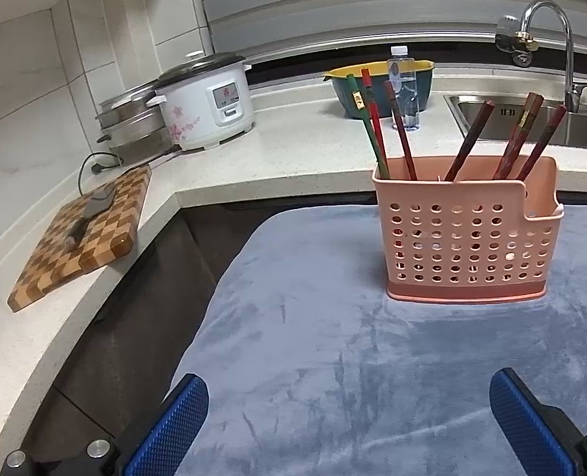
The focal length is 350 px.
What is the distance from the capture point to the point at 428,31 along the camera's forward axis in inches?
33.96

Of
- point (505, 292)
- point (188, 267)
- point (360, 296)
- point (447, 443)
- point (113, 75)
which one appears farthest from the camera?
point (113, 75)

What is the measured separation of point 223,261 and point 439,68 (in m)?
0.855

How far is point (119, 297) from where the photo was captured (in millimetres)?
523

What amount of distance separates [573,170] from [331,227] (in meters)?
0.414

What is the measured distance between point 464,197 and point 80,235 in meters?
0.598

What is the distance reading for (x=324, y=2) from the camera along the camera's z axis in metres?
0.893

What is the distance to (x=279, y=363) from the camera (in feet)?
1.084

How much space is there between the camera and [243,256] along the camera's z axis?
522 millimetres

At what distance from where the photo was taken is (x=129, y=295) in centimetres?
54.7

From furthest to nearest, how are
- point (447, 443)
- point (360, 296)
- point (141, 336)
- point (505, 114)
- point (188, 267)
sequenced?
point (505, 114), point (188, 267), point (141, 336), point (360, 296), point (447, 443)

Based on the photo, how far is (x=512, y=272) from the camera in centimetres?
29.5

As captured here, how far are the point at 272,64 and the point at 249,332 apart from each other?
1.011 meters

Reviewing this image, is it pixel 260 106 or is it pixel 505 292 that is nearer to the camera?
pixel 505 292

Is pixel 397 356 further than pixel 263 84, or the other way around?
pixel 263 84

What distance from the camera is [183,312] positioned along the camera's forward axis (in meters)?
0.689

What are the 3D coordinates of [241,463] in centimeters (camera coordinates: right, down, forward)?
(-5.1, 18.6, 24.3)

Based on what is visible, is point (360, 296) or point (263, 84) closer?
point (360, 296)

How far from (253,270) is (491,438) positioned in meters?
0.358

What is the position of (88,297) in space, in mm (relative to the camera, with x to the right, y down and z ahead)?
(-312, 80, 451)

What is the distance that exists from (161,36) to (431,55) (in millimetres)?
928

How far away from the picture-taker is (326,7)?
903 millimetres

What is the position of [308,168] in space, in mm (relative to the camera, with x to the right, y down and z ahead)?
(24, -120, 591)
